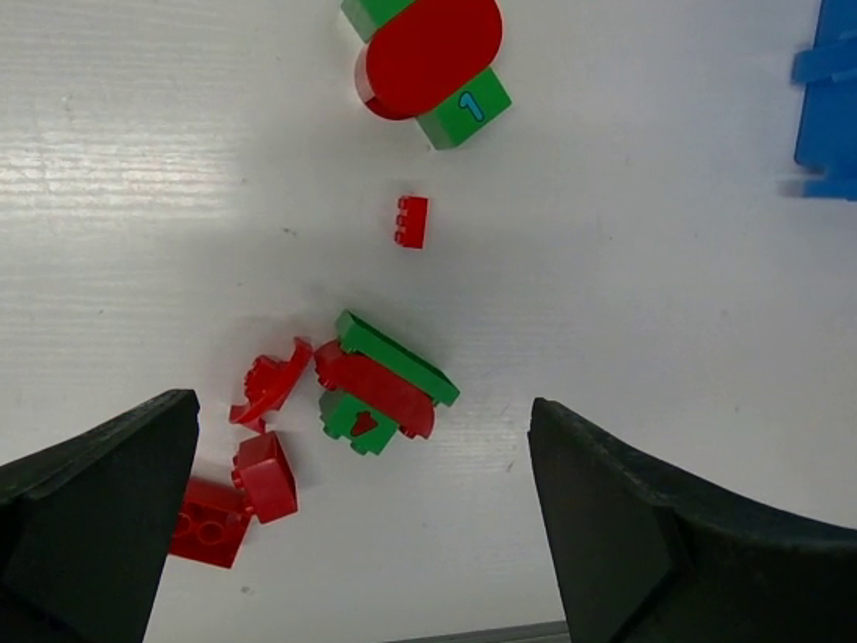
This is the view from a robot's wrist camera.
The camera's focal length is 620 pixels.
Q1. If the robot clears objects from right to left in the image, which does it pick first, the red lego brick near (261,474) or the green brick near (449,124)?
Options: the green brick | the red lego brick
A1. the green brick

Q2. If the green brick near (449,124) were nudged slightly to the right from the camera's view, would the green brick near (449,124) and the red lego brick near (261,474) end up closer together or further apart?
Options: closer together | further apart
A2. further apart

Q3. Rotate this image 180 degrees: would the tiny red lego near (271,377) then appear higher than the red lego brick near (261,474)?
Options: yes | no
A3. no

